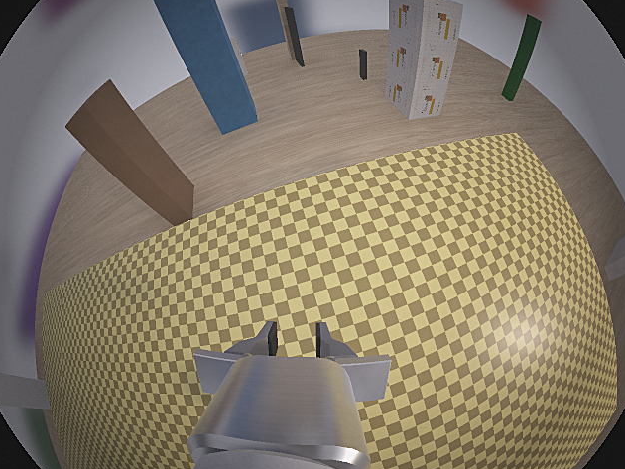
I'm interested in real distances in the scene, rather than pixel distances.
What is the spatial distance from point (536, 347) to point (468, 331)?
0.162 m

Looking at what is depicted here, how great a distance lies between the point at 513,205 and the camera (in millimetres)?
314

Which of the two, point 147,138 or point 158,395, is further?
point 147,138

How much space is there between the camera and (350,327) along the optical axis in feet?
0.922

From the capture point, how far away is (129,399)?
24.9cm

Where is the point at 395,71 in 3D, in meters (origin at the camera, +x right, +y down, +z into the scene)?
(0.666, -1.304, 1.373)

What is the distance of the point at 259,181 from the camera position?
1.451m

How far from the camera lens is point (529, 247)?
0.275 meters

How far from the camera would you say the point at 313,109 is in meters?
1.740

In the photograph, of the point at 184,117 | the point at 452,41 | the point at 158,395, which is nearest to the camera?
the point at 158,395

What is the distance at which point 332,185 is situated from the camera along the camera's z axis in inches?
15.07

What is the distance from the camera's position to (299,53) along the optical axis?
2.036 m

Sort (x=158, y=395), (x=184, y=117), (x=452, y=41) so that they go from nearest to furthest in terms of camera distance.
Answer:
(x=158, y=395), (x=452, y=41), (x=184, y=117)

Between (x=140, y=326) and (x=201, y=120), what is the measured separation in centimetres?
235.7

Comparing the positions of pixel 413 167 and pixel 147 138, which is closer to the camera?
pixel 413 167

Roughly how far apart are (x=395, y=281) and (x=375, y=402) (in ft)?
0.571

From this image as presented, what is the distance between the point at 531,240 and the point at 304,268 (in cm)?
43.3

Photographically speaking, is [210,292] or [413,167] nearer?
[210,292]

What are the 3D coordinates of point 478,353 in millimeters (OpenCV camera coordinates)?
(243, 174, 229)

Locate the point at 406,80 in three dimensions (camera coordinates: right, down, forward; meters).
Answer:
(0.711, -1.162, 1.307)

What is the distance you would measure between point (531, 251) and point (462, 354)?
0.240 m

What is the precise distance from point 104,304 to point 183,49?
1639mm

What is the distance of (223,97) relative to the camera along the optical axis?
146.0 cm
